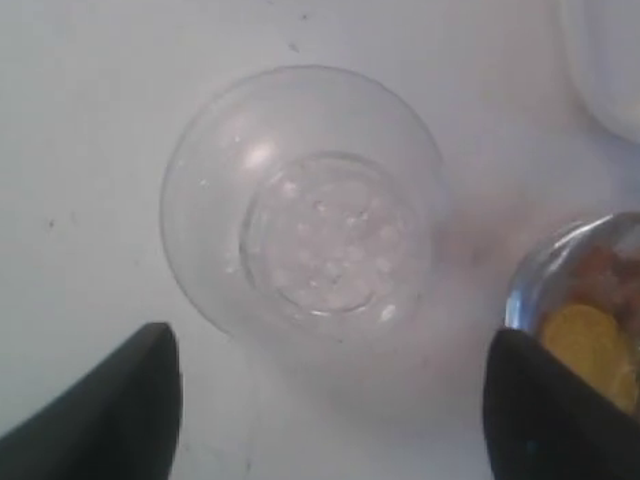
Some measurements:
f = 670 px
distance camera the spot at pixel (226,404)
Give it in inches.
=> Approximately 8.9in.
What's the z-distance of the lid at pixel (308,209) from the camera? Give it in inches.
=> It's 8.6in away.
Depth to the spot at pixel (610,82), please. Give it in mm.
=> Estimated at 223mm.
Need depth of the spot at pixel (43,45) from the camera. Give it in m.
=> 0.197m or so.
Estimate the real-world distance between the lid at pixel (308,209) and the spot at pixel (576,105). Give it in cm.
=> That's roughly 9.7cm.
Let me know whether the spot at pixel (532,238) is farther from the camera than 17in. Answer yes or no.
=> No
